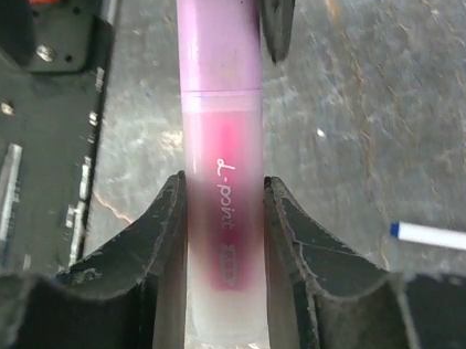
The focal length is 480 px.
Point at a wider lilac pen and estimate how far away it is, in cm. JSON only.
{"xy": [218, 13], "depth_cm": 13.1}
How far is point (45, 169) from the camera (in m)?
0.36
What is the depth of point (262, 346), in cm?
28.7
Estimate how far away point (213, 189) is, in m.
0.14
